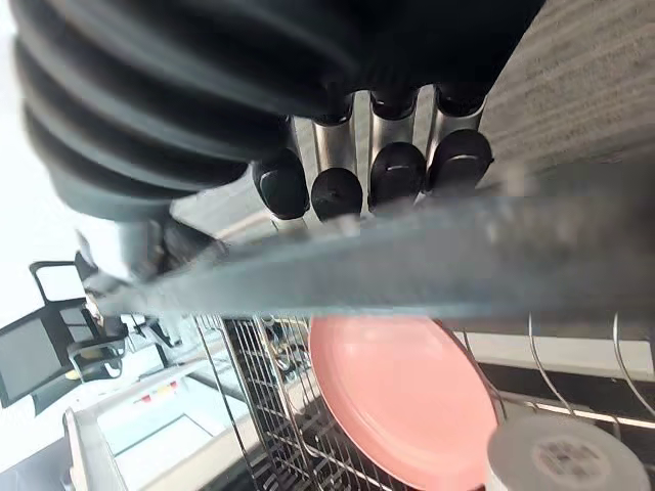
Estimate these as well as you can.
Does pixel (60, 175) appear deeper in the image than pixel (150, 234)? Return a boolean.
False
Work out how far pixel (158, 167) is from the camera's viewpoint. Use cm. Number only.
6.1
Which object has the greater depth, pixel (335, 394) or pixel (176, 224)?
pixel (335, 394)
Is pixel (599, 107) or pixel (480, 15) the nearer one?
pixel (480, 15)
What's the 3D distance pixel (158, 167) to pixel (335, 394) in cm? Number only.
37.1
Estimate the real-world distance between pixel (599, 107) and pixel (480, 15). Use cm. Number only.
56.5
